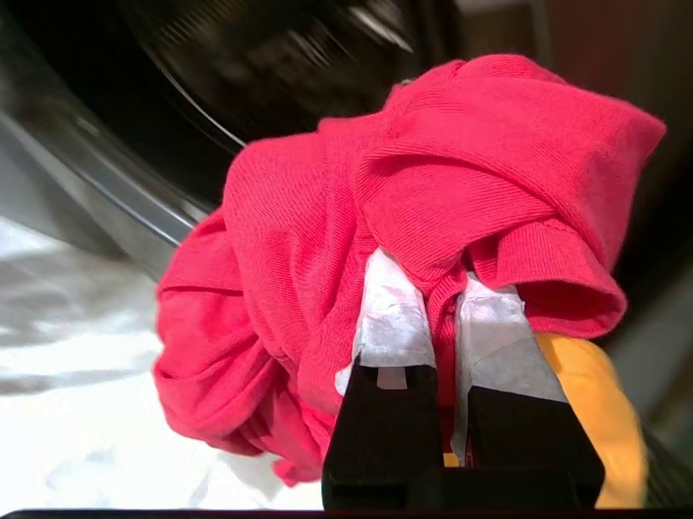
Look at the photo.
Is the spot at pixel x=219, y=478 more remote from the camera than the spot at pixel x=188, y=92? (yes/no) Yes.
Are the camera and the spot at pixel x=125, y=480 separated by more than 66 inches? (yes/no) No.
What's the distance from my viewpoint to the spot at pixel x=192, y=213? Report lengths in inches. Roughly is fine. 23
what is distance of the spot at pixel x=126, y=468 to the camera
Report lengths in inches. Roughly is fine. 30
Depth reading at the spot at pixel x=136, y=91? Report lengths in inches. Roughly is fine. 21
So how far away from us is the spot at pixel x=229, y=129 in this picture? Report lengths in inches. Roughly is fine. 24
How far off is the spot at pixel x=229, y=129 from the spot at pixel x=192, y=213? Report lengths in inches. Roughly is fine. 5
